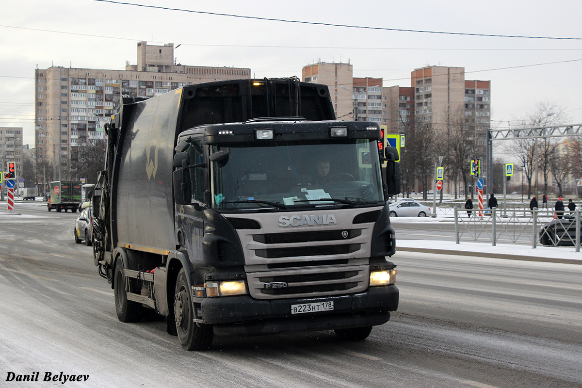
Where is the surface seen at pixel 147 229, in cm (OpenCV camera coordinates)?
(-192, 47, 834)

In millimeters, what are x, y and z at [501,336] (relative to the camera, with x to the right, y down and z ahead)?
(2522, 1714, 7457)

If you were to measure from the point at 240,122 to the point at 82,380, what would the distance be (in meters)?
2.97

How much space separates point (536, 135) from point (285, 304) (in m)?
40.3

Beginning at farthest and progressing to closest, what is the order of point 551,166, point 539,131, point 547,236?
1. point 551,166
2. point 539,131
3. point 547,236

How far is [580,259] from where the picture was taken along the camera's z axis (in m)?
17.0

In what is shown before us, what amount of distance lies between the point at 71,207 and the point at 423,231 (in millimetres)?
43797

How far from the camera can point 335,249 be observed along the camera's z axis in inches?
253

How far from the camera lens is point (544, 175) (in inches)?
2608

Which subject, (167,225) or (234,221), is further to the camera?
(167,225)

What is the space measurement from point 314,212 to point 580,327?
4243 mm

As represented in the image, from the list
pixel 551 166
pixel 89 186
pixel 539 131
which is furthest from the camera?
pixel 551 166

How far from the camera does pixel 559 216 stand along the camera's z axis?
19656mm

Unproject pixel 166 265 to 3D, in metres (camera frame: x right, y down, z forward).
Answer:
(-1.49, 0.86, 7.43)

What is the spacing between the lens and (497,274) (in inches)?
573

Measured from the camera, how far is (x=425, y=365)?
6.06 m

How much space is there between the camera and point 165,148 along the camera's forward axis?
7.77 m

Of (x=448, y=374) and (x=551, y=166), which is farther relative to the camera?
(x=551, y=166)

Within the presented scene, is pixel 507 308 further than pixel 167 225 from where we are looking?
Yes

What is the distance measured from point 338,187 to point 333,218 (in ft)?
1.41

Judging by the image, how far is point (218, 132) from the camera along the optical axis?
6.38 m

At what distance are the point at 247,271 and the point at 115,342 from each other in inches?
90.7

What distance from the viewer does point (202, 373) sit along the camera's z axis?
19.6 feet
